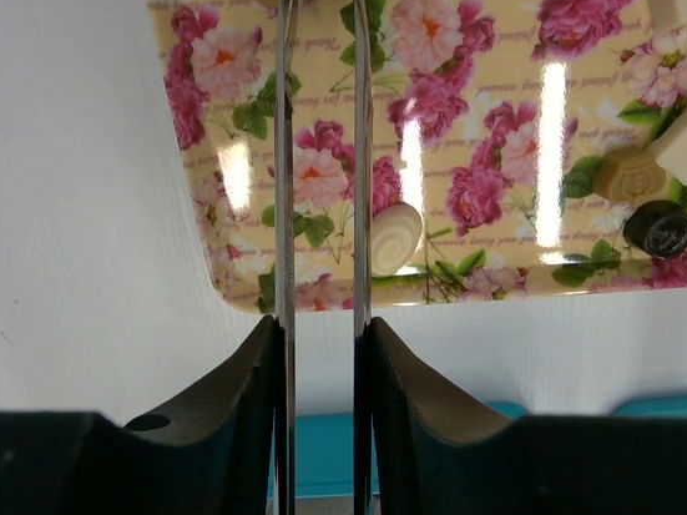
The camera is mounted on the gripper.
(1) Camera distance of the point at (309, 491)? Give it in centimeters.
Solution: 25.8 centimeters
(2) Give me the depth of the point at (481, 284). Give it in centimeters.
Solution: 25.6 centimeters
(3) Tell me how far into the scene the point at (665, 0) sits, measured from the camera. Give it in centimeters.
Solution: 19.8 centimeters
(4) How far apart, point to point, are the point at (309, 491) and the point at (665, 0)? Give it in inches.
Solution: 10.9 inches
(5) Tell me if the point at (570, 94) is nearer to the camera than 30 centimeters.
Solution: Yes
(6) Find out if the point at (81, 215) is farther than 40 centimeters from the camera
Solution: No
